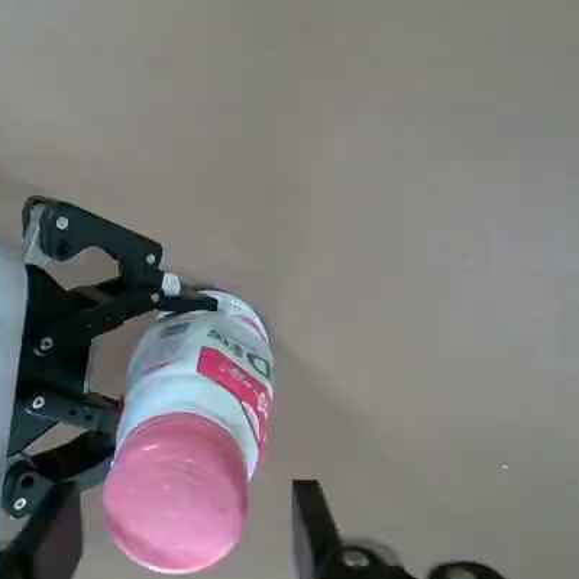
To bring the pink cap seen at <175, 491> to the middle of the view, should the image content be dragged left or right?
=> right
In a left-to-right mirrored copy of this picture, which half holds the bottle seen at <191, 436>: left or right?
=> right
